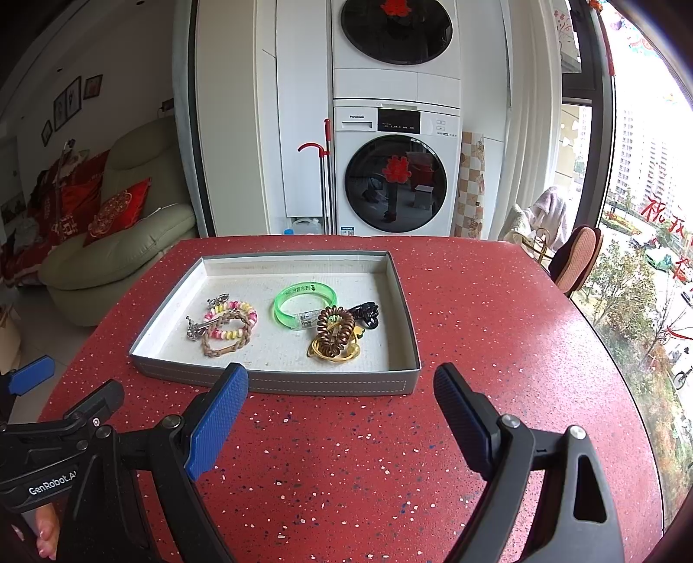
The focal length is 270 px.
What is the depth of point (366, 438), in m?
0.19
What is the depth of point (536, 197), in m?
0.83
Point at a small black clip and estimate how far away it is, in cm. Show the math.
Position in the image: (367, 311)
Edges: (361, 304), (373, 328)
Size in the image = √((373 − 361)² + (328 − 304)²) = 27 px
Actual size ≈ 3.0 cm
Distance from the camera = focal length × actual size ÷ size in the image = 270 × 3.0 ÷ 27 = 30.0 cm
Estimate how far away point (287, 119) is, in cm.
103.7
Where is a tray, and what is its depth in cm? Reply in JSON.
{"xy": [275, 360], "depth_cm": 25.5}
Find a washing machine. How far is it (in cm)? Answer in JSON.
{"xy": [383, 69], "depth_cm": 84.1}
